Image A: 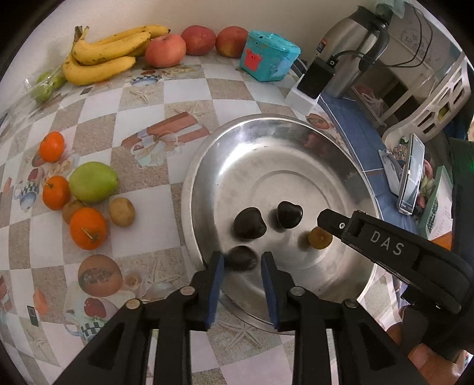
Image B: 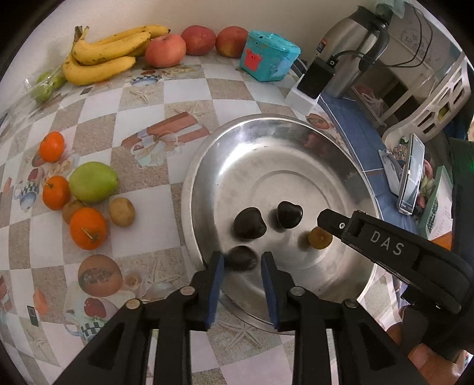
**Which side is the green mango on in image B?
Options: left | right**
left

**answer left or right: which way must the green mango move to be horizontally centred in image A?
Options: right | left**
right

